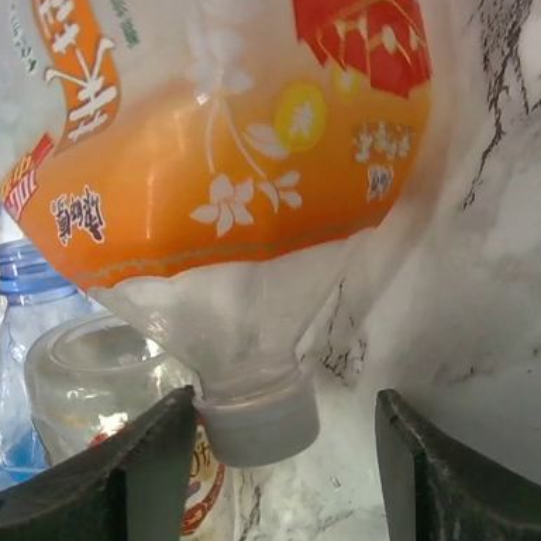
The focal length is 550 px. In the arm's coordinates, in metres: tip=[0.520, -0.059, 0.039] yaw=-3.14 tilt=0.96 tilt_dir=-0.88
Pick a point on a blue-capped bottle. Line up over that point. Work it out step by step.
Blue-capped bottle: at (41, 300)
Spot straight below the gripper: (285, 404)
Error right in the image ≈ -0.126 m
Error up in the image ≈ 0.020 m
Image right, in the arm's axes = (cos(yaw), sin(yaw)) = (cos(-3.14), sin(-3.14)) = (-1.000, -0.002)
Image up, in the arm's axes = (-sin(yaw), cos(yaw)) = (0.002, -1.000)
Move = error right × image right + error up × image up = -0.126 × (-1.000, -0.002) + 0.020 × (0.002, -1.000) = (0.126, -0.020) m
Goal = tip + move = (0.520, -0.059) + (0.126, -0.020) = (0.646, -0.079) m
Distance to move = √(0.126² + (-0.020)²) = 0.128 m
Already lined up (within 0.02 m)? 0.128 ≥ 0.02, so no
